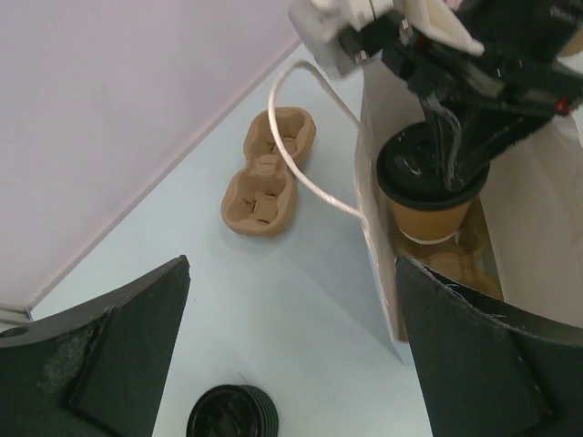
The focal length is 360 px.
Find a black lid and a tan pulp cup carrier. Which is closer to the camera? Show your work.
Black lid: pixel (230, 410), depth ≈ 40.3 cm
Tan pulp cup carrier: pixel (260, 202), depth ≈ 55.2 cm
Compare the depths: 40.3 < 55.2
Answer: black lid
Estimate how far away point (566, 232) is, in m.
0.241
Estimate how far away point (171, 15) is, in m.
0.541
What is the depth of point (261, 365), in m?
0.472
